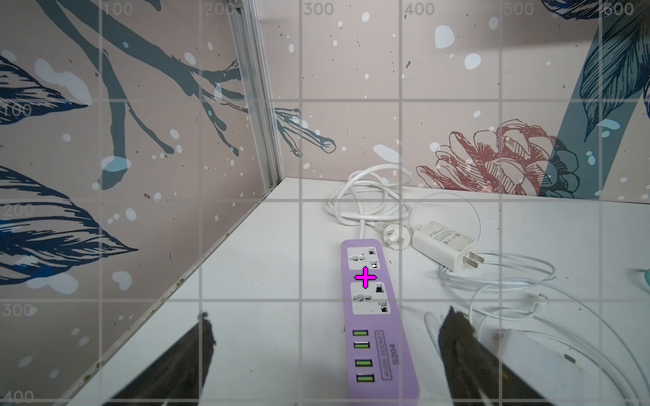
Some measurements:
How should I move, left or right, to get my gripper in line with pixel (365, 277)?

right

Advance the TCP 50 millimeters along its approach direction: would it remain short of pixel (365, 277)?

yes

